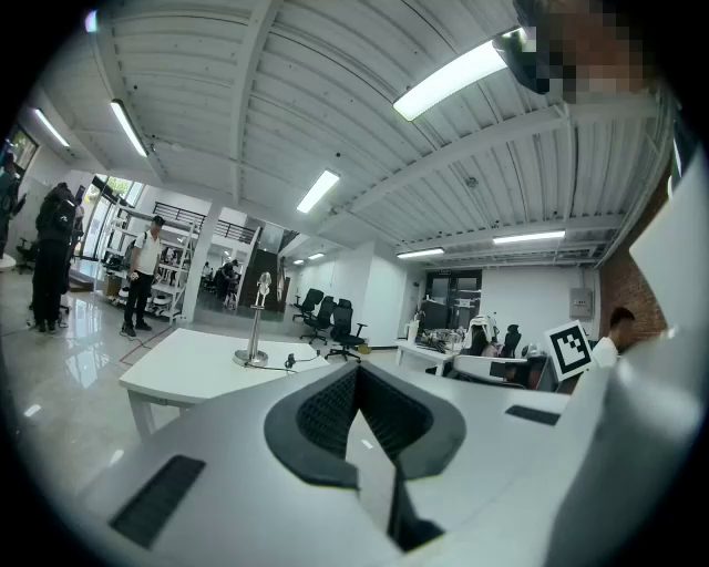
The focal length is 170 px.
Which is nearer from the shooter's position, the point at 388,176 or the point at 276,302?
the point at 388,176

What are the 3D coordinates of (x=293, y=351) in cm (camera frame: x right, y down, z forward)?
(-36.1, 40.5, 88.5)

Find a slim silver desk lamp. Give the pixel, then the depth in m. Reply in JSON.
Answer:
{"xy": [256, 322], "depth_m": 0.639}

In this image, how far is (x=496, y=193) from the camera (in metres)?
1.794

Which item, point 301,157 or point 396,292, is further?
point 396,292

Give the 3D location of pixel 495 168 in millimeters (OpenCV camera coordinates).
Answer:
(1694, -1366, 1437)

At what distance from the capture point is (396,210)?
289.3 centimetres

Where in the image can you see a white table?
(187,367)

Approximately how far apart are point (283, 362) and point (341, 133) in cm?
221.1

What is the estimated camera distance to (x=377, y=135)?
4.864ft

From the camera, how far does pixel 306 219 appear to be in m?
3.828

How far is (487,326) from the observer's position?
4.478 ft

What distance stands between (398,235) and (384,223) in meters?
0.605

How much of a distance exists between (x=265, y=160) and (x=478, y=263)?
523.3cm

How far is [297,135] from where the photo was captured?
156.7 cm

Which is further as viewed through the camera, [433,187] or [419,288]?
[419,288]

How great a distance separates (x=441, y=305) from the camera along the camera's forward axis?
7.140 ft

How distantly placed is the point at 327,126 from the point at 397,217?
2066 mm

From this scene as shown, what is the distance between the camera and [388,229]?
3664 mm
